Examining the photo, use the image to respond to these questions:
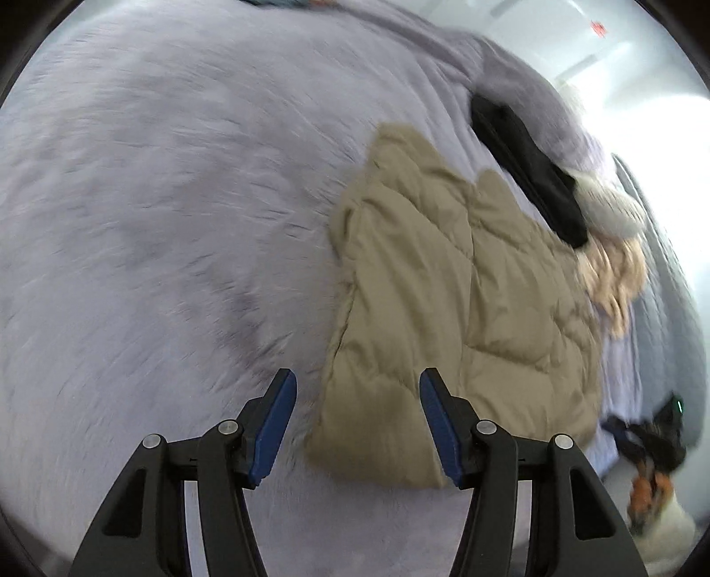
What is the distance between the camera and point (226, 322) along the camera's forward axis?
16.4 cm

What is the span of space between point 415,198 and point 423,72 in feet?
1.713

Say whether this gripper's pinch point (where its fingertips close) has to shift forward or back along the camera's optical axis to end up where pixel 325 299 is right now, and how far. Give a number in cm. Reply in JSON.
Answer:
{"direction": "forward", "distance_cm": 7.2}

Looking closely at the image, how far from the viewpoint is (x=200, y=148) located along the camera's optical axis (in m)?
0.180

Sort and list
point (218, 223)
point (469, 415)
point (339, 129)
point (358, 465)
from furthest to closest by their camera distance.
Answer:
point (339, 129), point (218, 223), point (358, 465), point (469, 415)

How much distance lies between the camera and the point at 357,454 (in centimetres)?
14.6

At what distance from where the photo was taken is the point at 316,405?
177 millimetres

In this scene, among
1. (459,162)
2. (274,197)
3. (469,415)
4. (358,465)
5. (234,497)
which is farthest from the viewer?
(459,162)

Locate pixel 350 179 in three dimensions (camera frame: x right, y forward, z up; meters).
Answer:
(-0.006, 0.247, 0.119)

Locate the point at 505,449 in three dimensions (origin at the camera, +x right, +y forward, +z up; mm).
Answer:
(42, 61, -42)

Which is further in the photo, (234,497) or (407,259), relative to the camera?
(407,259)

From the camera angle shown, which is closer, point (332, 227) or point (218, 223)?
point (218, 223)

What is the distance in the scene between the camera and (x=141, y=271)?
14.1 cm

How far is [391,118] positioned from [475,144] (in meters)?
0.231

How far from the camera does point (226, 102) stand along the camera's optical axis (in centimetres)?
19.9

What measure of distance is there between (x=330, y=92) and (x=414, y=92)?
0.221 meters

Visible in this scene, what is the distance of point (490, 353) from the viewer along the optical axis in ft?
0.712

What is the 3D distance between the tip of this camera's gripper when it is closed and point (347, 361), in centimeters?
2.1

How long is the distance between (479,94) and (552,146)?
334 millimetres

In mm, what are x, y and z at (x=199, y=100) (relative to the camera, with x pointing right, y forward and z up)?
(-159, 184, 205)

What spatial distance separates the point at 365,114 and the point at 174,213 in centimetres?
26.4

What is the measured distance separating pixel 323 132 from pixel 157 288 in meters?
0.219

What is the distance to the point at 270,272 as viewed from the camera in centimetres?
18.8

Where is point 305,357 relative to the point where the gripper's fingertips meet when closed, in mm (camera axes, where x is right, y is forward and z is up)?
(-35, 54, -3)

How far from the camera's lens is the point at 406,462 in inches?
5.92

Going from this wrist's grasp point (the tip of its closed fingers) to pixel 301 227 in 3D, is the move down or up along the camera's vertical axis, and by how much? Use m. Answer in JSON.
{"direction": "up", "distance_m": 0.095}
